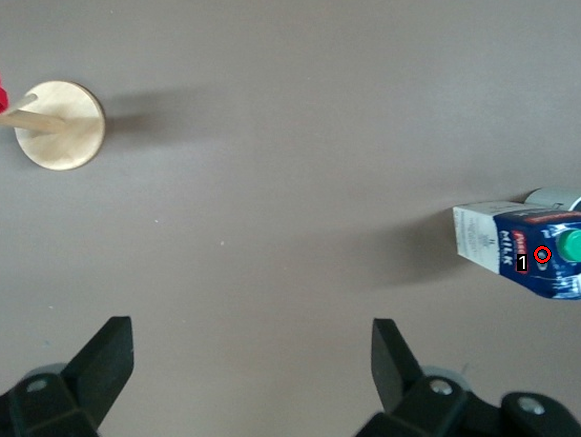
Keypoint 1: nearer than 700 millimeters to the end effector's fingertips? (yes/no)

Yes.

